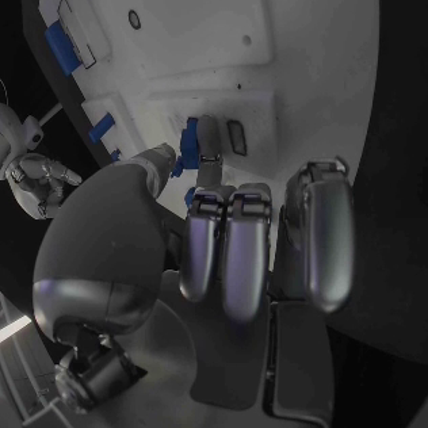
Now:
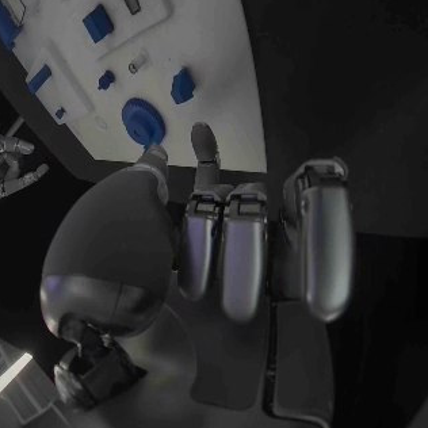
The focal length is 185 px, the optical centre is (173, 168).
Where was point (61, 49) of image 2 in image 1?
[130, 108]
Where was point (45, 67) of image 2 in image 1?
[108, 115]
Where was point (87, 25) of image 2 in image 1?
[178, 139]
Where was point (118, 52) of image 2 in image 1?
hidden
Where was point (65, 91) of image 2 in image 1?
[127, 144]
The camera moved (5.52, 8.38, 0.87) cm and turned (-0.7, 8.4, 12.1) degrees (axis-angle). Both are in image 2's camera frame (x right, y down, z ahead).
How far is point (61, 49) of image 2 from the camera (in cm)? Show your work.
Match in image 1: (130, 108)
Lens distortion: too large to triangulate
Depth ≈ 20.7 cm
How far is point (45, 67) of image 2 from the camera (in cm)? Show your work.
Match in image 1: (108, 115)
Lens distortion: too large to triangulate
Depth ≈ 22.1 cm
